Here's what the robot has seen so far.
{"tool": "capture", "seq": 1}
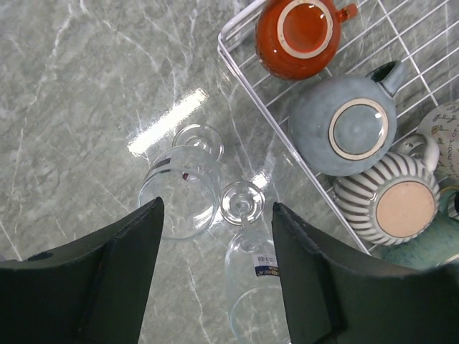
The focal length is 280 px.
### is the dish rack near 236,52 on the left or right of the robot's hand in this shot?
right

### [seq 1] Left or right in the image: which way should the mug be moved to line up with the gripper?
left

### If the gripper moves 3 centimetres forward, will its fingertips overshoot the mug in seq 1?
no

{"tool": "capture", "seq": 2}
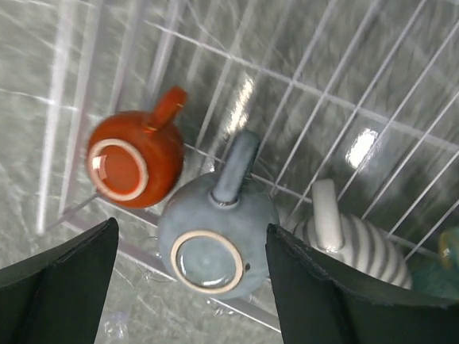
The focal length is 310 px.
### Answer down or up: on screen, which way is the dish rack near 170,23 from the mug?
up

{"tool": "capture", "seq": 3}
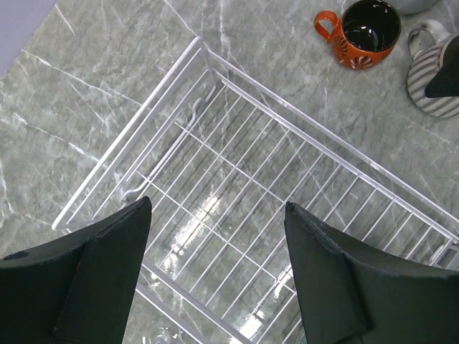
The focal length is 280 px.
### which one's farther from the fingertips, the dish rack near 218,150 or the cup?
the cup

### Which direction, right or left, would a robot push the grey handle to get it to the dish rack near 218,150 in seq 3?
left

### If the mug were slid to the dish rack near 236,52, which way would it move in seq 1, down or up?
up

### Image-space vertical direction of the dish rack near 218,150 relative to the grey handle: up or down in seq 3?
down

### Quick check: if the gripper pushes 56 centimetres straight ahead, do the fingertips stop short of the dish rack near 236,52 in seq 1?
no

